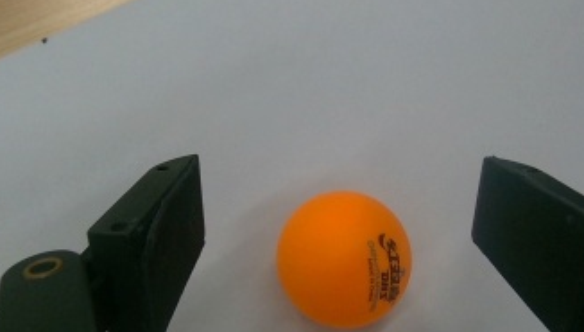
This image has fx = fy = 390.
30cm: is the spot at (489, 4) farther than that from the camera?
no
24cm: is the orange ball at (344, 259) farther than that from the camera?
no
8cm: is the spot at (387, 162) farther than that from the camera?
yes
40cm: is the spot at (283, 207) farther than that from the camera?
no
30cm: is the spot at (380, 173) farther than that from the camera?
no
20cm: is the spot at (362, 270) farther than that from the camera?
no
